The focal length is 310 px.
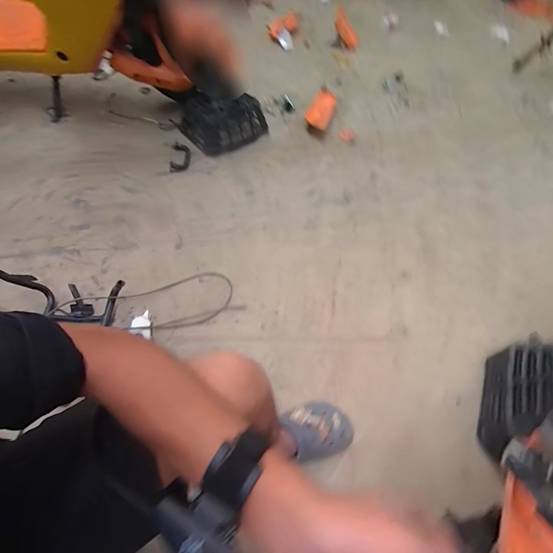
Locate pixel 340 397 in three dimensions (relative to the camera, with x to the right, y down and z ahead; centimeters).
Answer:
(16.1, 30.4, 79.2)

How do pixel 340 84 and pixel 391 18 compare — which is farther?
pixel 391 18

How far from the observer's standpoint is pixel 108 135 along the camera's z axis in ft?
3.751

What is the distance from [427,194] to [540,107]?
0.996 meters

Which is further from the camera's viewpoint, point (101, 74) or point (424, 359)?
point (101, 74)

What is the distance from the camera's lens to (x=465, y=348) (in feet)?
2.928

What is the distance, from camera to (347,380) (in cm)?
81.9

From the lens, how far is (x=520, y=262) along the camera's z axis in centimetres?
107.6

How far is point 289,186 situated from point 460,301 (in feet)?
2.220

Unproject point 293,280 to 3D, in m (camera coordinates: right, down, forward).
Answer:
(0.052, 0.011, 0.963)

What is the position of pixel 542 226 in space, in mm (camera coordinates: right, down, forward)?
(966, -183, 1161)

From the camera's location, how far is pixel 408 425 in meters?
0.768

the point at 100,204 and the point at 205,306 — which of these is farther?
the point at 100,204

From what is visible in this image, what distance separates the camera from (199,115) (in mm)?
1083

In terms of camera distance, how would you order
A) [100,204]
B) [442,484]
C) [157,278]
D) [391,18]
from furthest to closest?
[391,18], [100,204], [157,278], [442,484]

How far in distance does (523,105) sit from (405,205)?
3.535 ft

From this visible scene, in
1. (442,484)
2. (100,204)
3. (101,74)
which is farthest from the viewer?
(101,74)

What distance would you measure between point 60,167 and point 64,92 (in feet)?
1.009

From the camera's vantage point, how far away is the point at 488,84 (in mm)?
1740

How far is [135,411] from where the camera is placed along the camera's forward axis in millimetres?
258

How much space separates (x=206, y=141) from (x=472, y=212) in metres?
1.023

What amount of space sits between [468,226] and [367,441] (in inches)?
33.37

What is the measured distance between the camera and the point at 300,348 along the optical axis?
848 millimetres
